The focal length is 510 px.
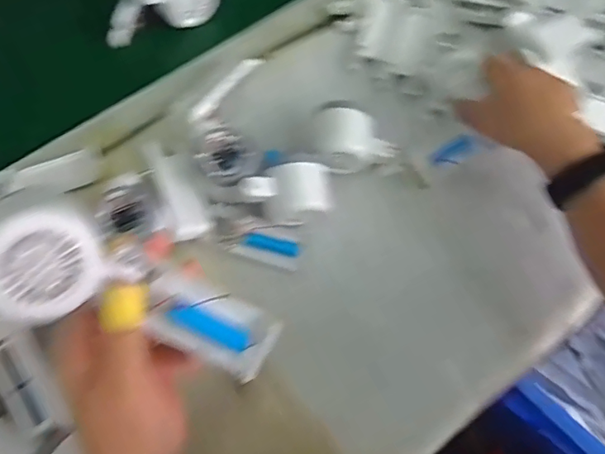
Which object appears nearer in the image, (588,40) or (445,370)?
(445,370)

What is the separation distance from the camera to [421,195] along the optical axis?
0.51 m

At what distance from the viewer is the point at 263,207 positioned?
470 mm

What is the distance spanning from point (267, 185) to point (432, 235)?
0.558 feet

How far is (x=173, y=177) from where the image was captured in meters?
0.48

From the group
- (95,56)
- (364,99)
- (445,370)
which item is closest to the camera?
(445,370)

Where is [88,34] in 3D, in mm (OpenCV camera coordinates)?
(-263, -236, 609)

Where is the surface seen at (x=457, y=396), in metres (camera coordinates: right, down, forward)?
(0.133, 0.145, 0.457)

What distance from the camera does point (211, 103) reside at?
50.9 centimetres

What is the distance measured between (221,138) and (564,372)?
504mm

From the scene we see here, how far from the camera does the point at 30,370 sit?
0.39 meters

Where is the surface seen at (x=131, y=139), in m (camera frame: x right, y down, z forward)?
(-0.168, -0.086, 0.494)

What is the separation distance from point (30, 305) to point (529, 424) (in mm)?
527

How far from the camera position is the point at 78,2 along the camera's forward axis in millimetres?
594

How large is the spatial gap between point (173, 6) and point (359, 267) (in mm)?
349

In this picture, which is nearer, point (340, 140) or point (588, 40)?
point (340, 140)

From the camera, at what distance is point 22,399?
0.38 metres

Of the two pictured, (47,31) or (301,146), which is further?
(47,31)

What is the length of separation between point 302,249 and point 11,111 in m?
0.39

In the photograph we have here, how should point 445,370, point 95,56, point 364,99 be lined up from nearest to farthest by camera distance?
point 445,370 < point 364,99 < point 95,56

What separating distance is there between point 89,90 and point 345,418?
1.580 ft

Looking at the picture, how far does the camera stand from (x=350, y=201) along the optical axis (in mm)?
496

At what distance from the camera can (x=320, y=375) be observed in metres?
0.44
